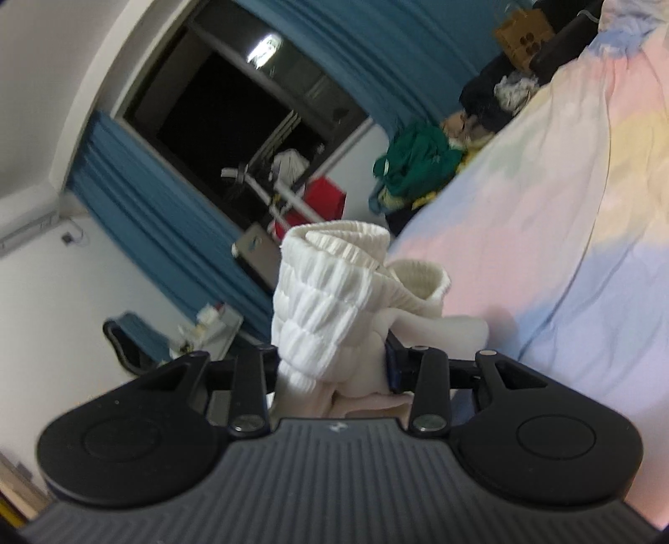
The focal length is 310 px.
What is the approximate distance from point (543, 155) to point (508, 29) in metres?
1.277

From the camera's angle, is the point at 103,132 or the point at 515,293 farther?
the point at 103,132

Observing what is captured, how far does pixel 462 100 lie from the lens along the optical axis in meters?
1.245

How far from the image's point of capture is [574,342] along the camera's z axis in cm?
21.1

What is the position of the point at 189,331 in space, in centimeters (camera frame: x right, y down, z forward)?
(-118.3, 52.2, 219.3)

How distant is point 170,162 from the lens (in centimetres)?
204.0

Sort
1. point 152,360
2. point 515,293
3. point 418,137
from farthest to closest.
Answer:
point 152,360, point 418,137, point 515,293

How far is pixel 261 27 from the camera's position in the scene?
1.585 metres

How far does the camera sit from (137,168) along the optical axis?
1.890 metres

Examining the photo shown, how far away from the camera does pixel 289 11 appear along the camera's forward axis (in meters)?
1.349

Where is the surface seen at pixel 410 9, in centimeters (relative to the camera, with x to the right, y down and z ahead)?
(38.7, -142.1, 127.6)

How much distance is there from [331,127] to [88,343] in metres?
2.101

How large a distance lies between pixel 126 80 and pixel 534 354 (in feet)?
8.394

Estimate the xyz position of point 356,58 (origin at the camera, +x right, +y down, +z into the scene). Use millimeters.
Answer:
(82, -1132, 1448)

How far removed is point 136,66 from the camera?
148.4 cm

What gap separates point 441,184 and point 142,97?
2.250 meters

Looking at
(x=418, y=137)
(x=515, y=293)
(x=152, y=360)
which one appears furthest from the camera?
(x=152, y=360)

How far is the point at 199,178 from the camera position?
7.002ft

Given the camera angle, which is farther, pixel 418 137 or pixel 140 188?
pixel 140 188

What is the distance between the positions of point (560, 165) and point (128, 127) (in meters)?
2.649

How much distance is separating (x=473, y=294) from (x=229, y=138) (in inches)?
83.97

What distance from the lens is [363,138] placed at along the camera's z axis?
1.786m
